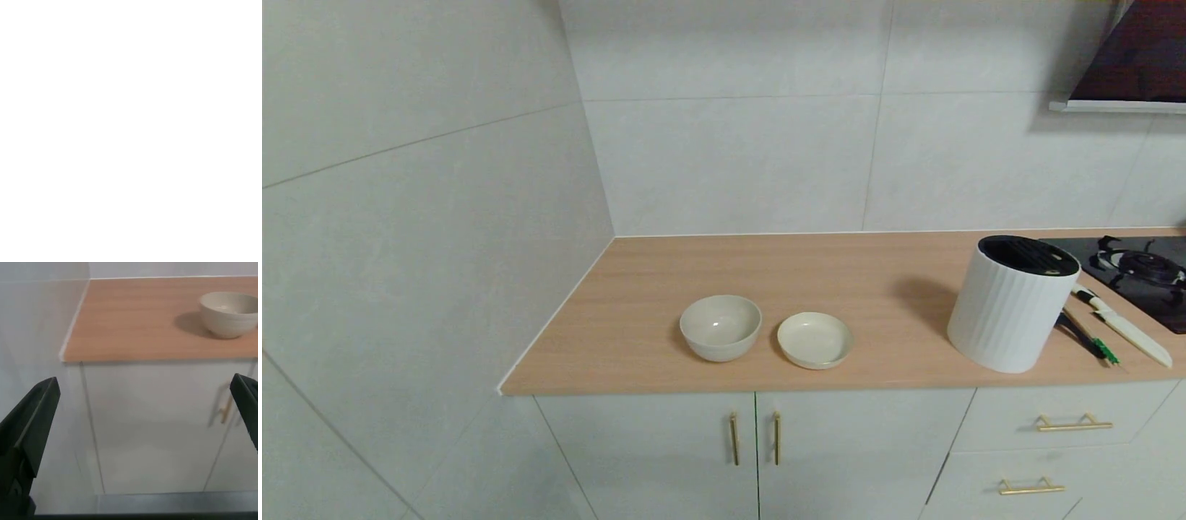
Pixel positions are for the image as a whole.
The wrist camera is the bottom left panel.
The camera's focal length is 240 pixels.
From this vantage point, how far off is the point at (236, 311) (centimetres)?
58.2 cm.

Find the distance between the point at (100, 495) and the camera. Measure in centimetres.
99.9 cm.

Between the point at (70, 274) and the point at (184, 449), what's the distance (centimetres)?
59.8 cm.

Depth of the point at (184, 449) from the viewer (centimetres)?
74.9 cm.

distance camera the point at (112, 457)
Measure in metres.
0.765 m.

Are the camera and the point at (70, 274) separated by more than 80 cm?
No.

